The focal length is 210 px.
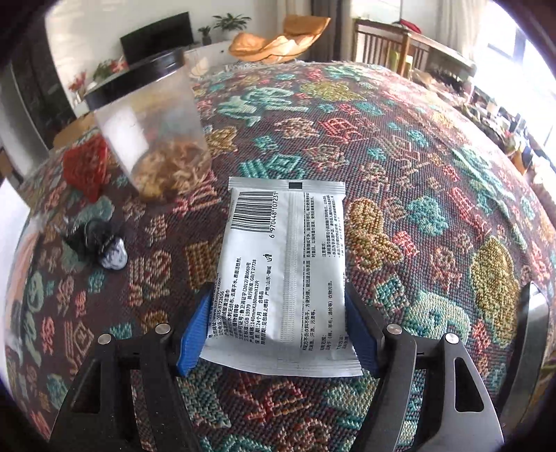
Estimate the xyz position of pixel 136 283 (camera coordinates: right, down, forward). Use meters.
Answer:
(-0.103, 0.040, 0.131)

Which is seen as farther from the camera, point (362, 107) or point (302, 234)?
point (362, 107)

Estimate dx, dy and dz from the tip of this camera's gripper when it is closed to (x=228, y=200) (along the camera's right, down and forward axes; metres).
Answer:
(-0.038, -0.060, 0.038)

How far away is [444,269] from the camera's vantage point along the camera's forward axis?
12.3 cm

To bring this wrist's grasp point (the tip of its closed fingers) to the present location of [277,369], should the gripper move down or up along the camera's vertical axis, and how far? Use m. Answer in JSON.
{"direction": "down", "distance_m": 0.037}

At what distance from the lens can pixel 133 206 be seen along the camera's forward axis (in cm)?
17.4

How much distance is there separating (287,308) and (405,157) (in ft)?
0.657

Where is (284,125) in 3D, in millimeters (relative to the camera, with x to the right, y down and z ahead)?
(11, -120, 226)

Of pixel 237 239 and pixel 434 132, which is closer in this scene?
pixel 237 239

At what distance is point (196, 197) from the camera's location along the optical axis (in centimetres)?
17.1

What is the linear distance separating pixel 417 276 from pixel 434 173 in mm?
132

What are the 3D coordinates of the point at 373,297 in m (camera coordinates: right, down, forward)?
(0.060, 0.041, 0.117)

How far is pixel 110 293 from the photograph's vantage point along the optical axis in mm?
126

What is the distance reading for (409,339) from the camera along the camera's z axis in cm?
6.2

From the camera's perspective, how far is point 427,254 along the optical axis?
5.17 inches

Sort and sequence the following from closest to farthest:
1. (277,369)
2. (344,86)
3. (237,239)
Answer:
(277,369)
(237,239)
(344,86)

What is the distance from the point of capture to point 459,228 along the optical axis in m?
0.140

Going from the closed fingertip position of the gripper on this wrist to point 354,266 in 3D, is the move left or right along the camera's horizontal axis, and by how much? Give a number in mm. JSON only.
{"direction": "right", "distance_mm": 49}

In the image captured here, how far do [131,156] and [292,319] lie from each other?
0.520 feet

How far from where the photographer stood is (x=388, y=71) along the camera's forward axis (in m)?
0.407

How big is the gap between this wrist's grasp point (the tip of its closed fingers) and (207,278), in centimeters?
4.5

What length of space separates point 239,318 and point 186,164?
5.06 inches

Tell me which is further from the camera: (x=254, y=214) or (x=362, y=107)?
(x=362, y=107)

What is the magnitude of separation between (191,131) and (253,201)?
8.2cm

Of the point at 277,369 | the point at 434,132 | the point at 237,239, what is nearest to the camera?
the point at 277,369

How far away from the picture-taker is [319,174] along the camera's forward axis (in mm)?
175

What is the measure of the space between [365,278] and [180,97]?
0.176 m
